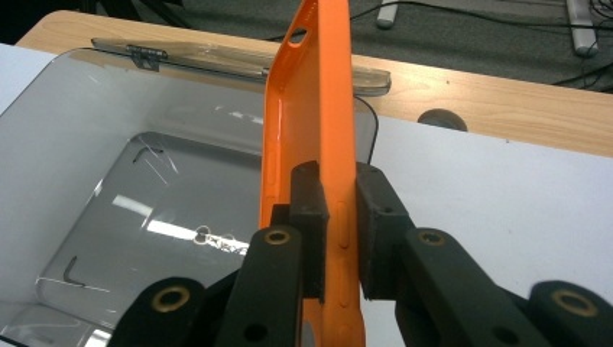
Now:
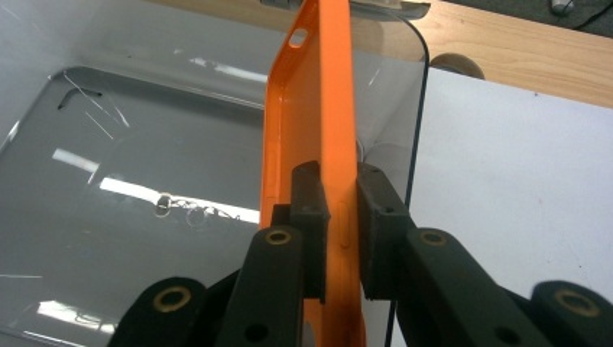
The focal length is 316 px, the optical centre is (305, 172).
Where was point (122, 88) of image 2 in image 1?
[177, 146]
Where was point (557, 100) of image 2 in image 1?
[527, 146]
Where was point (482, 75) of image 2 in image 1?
[464, 127]
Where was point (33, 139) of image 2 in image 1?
[115, 184]
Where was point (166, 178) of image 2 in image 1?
[205, 212]
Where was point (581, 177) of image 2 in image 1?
[549, 211]
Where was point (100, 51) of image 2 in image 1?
[163, 119]
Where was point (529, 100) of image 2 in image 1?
[502, 146]
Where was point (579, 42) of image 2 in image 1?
[554, 95]
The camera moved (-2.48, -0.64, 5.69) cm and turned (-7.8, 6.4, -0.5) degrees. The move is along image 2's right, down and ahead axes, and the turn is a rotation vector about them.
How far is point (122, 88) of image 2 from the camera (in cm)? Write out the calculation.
In image 1: (177, 146)
Lens distortion: small
Without the rotation = (177, 146) rotated by (7.8, -6.4, 0.5) degrees = (131, 98)
Disparity in y = 98 - 88 = 10 px
Pixels from centre = 98 - 172 = -74 px
Depth = (focal length × move down - pixels from centre × move ahead) / disparity = (316 × (-0.64) - (-74) × 5.69) / 10 = (-202.24 - (-421.06)) / 10 = 218.82 / 10 = 21.9 cm
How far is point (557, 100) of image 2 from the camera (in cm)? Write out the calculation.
In image 1: (527, 146)
Lens distortion: small
Without the rotation = (527, 146) rotated by (7.8, -6.4, 0.5) degrees = (482, 107)
Disparity in x = 482 - 557 = -75 px
Pixels from centre = 482 - 305 = 177 px
Depth = (focal length × move right - pixels from centre × move ahead) / disparity = (316 × (-2.48) - 177 × 5.69) / (-75) = (-783.68 - 1007.13) / (-75) = -1790.81 / (-75) = 23.9 cm
